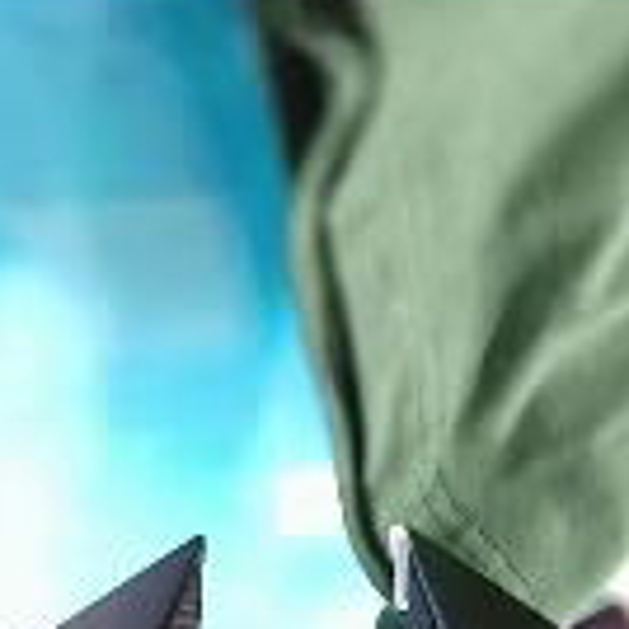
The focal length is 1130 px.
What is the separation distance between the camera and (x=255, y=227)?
21.0 centimetres

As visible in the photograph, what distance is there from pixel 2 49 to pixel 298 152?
63 millimetres

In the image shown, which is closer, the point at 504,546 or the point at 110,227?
the point at 110,227

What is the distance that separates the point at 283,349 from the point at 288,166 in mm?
43

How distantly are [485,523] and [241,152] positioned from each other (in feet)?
0.365

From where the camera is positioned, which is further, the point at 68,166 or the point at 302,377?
the point at 302,377

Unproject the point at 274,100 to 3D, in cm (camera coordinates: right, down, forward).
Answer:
(-0.7, -3.7, 19.9)

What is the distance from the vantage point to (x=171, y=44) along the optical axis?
0.585ft

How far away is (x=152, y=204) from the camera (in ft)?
0.628

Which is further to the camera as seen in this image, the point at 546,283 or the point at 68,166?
the point at 546,283

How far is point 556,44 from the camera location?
0.230 m

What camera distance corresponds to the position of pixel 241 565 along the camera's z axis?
26.8cm

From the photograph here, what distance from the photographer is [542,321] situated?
25.4cm

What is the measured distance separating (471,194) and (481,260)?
0.016 metres

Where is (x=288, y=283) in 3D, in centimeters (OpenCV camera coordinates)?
(-0.5, -0.6, 22.4)

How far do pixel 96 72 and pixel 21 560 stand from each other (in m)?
0.097

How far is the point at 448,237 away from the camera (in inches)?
9.34

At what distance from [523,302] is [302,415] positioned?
55 mm

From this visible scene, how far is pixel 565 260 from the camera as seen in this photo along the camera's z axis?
25.3 centimetres

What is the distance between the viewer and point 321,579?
11.69 inches

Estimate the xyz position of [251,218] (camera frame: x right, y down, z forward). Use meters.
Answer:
(-0.012, -0.018, 0.208)
